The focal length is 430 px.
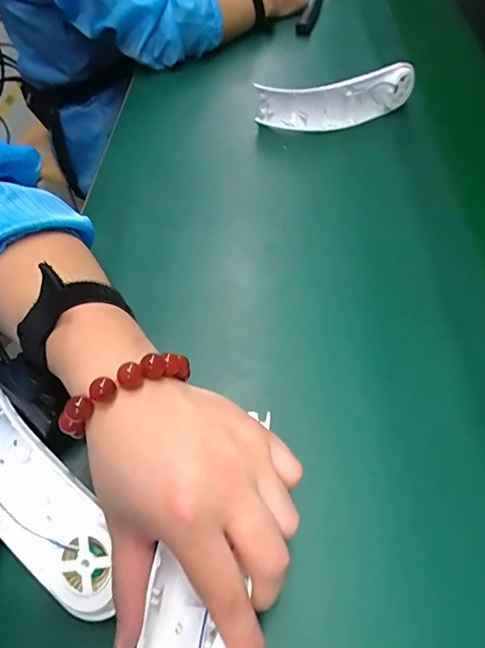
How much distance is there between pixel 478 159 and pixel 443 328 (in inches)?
7.11

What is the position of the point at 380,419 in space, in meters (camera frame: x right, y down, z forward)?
(0.170, 0.117, 0.530)

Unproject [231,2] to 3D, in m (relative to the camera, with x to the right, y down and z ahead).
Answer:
(-0.017, -0.476, 0.637)

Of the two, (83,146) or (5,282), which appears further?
(83,146)

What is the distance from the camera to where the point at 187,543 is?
0.191 m

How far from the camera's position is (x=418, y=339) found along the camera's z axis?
502mm

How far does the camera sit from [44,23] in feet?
2.096

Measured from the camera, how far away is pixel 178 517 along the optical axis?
19.1cm

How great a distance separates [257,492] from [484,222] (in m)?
0.371

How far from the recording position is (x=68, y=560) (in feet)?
0.762

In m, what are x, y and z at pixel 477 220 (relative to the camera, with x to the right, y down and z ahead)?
(0.238, -0.105, 0.435)

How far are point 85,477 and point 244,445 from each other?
0.107 metres

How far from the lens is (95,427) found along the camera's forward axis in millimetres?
224

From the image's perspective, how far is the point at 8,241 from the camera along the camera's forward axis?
0.900ft

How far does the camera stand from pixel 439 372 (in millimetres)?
489

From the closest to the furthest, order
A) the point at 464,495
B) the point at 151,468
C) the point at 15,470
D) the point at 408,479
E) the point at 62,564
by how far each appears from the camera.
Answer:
the point at 151,468 < the point at 62,564 < the point at 15,470 < the point at 464,495 < the point at 408,479

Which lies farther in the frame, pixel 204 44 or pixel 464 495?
pixel 204 44

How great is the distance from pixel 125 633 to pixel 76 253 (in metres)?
0.228

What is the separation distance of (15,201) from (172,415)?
178 mm

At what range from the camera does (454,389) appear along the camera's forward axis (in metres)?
0.476

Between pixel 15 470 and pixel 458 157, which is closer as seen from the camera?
pixel 15 470

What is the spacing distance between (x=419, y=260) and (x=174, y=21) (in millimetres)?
423

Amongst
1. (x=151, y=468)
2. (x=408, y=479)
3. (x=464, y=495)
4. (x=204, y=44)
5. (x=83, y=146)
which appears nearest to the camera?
(x=151, y=468)
